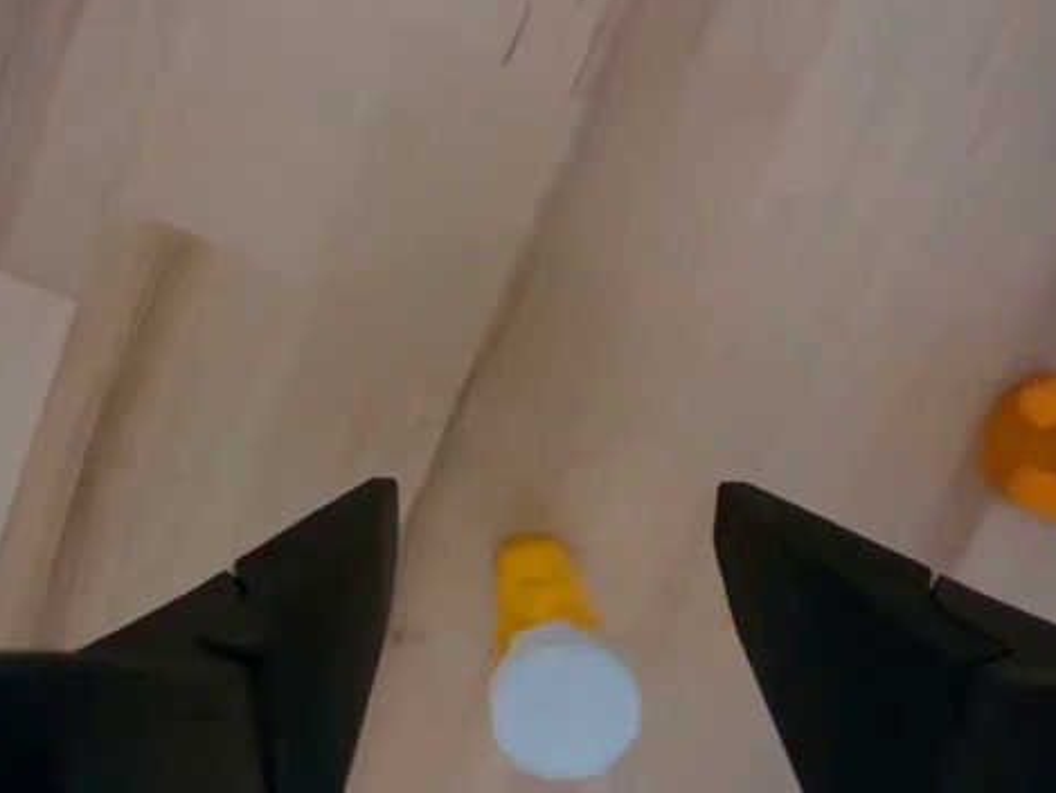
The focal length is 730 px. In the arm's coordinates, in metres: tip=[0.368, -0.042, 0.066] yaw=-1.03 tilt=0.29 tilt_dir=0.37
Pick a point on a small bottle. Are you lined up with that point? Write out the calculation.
Small bottle: pixel (552, 656)
Spot straight below the gripper: (531, 451)
Offset right in the picture ≈ -0.002 m
Offset up in the picture ≈ -0.026 m
Picture right, in the arm's axes = (cos(yaw), sin(yaw)) = (cos(-1.03), sin(-1.03)) = (0.515, -0.857)
Picture up, in the arm's axes = (-sin(yaw), cos(yaw)) = (0.857, 0.515)
Move = offset right × picture right + offset up × picture up = -0.002 × (0.515, -0.857) + (-0.026) × (0.857, 0.515) = (-0.023, -0.012) m
Goal = tip + move = (0.368, -0.042) + (-0.023, -0.012) = (0.345, -0.054) m
Length of the move = √((-0.023)² + (-0.012)²) = 0.026 m
Lined up (within 0.02 m)? 0.026 ≥ 0.02, so no
